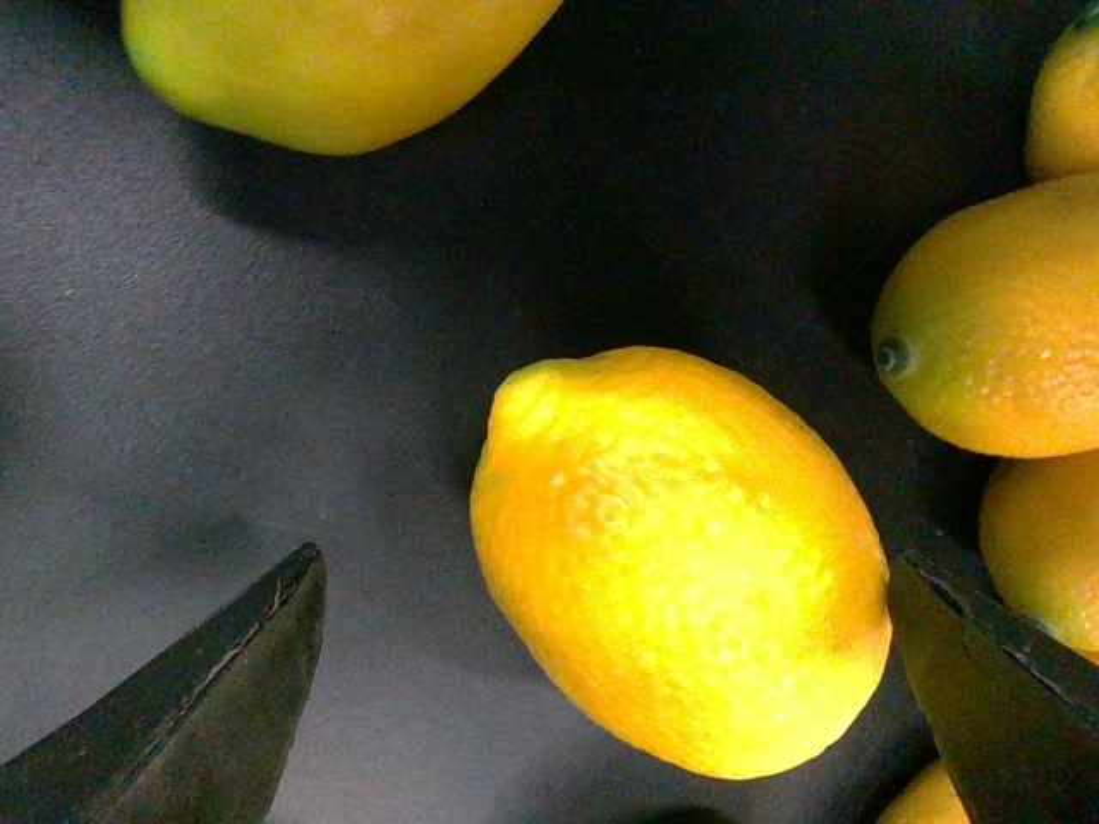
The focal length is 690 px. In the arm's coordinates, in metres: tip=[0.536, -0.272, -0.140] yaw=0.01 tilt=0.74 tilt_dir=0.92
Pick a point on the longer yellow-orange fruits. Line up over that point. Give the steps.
Longer yellow-orange fruits: pixel (1005, 318)
Where the gripper would land: (603, 573)
Offset right in the picture ≈ 0.085 m
Offset up in the picture ≈ 0.045 m
Picture right, in the arm's axes = (cos(yaw), sin(yaw)) = (cos(0.01), sin(0.01)) = (1.000, 0.010)
Picture up, in the arm's axes = (-sin(yaw), cos(yaw)) = (-0.010, 1.000)
Move = offset right · picture right + offset up · picture up = 0.085 · (1.000, 0.010) + 0.045 · (-0.010, 1.000) = (0.085, 0.046) m
Goal = tip + move = (0.536, -0.272) + (0.085, 0.046) = (0.621, -0.226) m
Distance to move = √(0.085² + 0.046²) = 0.097 m
Lined up already (within 0.02 m)? 0.097 ≥ 0.02, so no
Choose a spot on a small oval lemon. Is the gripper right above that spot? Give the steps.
Small oval lemon: pixel (677, 551)
Where the gripper would land: (603, 573)
Offset right in the picture ≈ 0.005 m
Offset up in the picture ≈ 0.004 m
Picture right, in the arm's axes = (cos(yaw), sin(yaw)) = (cos(0.01), sin(0.01)) = (1.000, 0.010)
Picture up, in the arm's axes = (-sin(yaw), cos(yaw)) = (-0.010, 1.000)
Move = offset right · picture right + offset up · picture up = 0.005 · (1.000, 0.010) + 0.004 · (-0.010, 1.000) = (0.005, 0.004) m
Goal = tip + move = (0.536, -0.272) + (0.005, 0.004) = (0.541, -0.268) m
Distance to move = √(0.005² + 0.004²) = 0.006 m
Lined up (within 0.02 m)? 0.006 < 0.02, so yes
